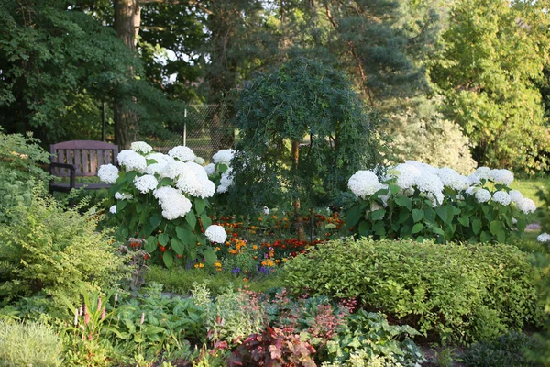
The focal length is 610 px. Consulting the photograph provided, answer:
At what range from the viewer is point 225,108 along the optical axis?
23.2 feet

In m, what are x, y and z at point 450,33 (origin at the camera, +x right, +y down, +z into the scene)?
(4.83, -4.12, 16.69)

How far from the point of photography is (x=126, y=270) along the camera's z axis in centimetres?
419

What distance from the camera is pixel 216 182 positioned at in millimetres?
6461

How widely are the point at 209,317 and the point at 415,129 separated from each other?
35.3 feet

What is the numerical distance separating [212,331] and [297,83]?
315 cm

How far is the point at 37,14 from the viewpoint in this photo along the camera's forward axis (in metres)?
10.7

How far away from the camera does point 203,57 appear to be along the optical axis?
13.9 meters

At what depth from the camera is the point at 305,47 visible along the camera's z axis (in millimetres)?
12914

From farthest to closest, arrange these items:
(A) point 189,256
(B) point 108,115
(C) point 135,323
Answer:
(B) point 108,115
(A) point 189,256
(C) point 135,323

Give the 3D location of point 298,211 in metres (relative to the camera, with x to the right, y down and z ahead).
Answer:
(0.24, 0.29, 6.34)

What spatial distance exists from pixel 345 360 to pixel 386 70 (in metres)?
10.3

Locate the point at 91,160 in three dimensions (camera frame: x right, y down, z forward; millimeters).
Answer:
(-2599, -331, 8586)

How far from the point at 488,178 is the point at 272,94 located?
2.35 m

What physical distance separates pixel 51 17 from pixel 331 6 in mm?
5827

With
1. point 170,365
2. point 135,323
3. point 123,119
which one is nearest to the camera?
point 170,365

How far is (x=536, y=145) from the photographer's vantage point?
51.6ft

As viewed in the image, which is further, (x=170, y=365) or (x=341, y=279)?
(x=341, y=279)

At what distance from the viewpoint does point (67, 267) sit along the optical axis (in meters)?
3.65

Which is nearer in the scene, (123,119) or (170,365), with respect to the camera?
(170,365)

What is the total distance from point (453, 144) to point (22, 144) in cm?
988

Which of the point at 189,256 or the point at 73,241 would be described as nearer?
the point at 73,241

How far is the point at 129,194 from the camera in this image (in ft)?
17.8
